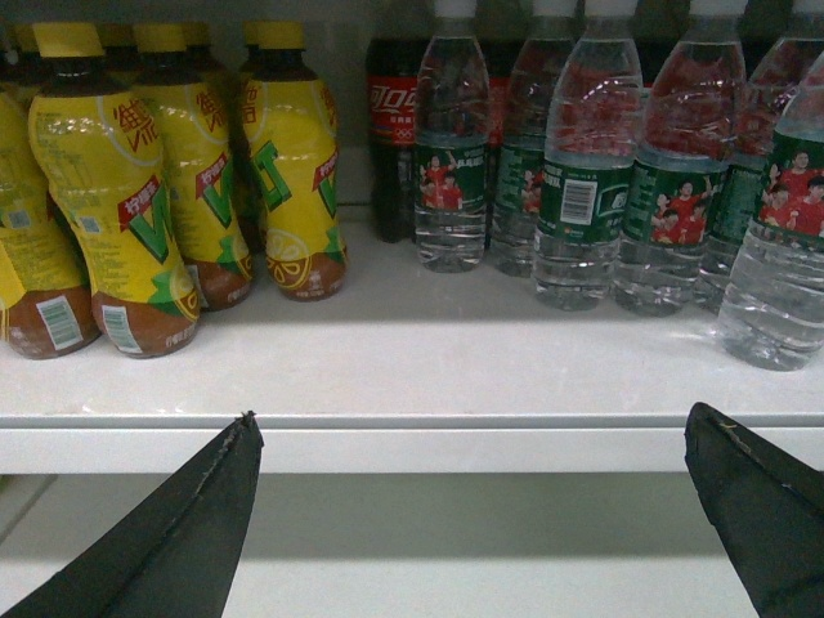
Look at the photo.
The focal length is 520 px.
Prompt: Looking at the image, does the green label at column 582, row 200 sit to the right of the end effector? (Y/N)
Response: Y.

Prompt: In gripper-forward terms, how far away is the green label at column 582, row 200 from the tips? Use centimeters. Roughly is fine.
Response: About 29cm.

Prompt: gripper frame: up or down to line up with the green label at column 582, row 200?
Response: Down.

